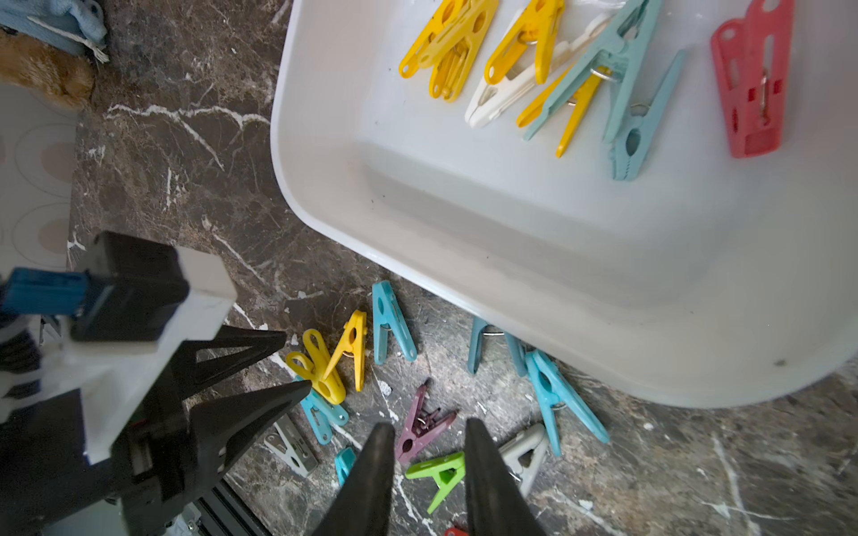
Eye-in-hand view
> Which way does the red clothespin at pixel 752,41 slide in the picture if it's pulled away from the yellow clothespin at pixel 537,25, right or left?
Right
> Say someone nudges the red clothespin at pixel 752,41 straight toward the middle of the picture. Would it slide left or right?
Left
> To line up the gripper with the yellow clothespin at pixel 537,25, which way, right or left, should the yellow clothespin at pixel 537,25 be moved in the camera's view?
Left
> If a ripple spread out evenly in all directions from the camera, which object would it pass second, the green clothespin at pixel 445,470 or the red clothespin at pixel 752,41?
The green clothespin
